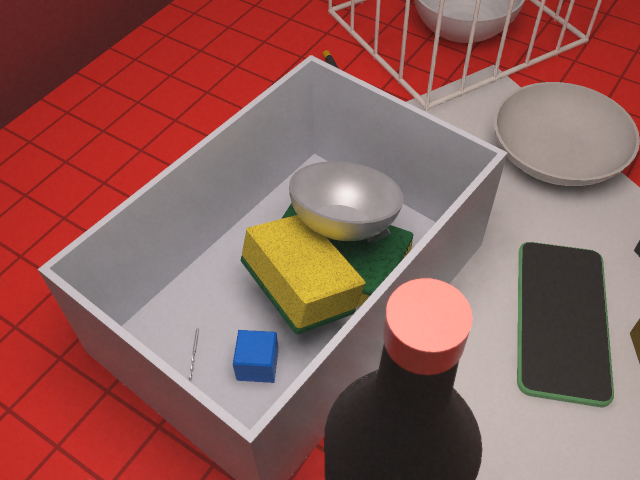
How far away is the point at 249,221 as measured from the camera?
2.140 feet

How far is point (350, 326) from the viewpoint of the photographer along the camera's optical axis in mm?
446

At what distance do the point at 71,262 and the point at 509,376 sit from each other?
13.75 inches

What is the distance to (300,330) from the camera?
0.517m

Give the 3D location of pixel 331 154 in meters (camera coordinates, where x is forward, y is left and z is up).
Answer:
(0.687, -0.012, 0.086)

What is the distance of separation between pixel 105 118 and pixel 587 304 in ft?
1.718

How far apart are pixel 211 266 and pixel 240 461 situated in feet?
0.700

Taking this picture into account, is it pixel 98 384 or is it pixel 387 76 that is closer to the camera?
pixel 98 384

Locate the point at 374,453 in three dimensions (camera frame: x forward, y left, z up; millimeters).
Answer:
(296, -23, -92)

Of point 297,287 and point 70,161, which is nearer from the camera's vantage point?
point 297,287

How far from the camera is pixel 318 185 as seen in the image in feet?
1.925

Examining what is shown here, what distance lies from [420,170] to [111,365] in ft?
1.013

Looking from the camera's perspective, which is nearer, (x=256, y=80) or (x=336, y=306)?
(x=336, y=306)

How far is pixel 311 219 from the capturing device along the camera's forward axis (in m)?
0.525

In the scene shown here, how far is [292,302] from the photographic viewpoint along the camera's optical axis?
0.510 metres

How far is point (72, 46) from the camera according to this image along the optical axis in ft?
2.714

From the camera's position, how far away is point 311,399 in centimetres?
45.2
